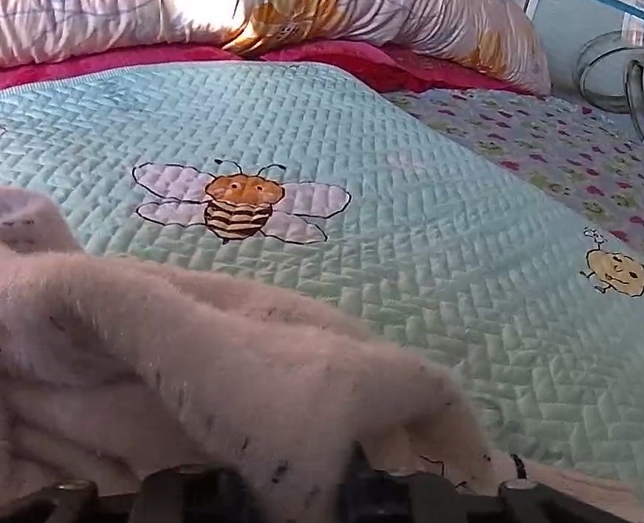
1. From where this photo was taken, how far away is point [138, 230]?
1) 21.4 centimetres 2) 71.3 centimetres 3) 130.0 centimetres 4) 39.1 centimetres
4
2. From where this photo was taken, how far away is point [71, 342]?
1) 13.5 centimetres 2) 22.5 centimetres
1
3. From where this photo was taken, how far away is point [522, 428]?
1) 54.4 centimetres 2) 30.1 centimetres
2
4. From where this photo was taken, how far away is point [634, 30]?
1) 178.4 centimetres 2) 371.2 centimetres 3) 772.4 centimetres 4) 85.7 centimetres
1
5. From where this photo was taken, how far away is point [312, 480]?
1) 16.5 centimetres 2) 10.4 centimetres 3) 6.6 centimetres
2
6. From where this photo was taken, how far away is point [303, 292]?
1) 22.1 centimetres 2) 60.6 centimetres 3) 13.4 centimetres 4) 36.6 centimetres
4
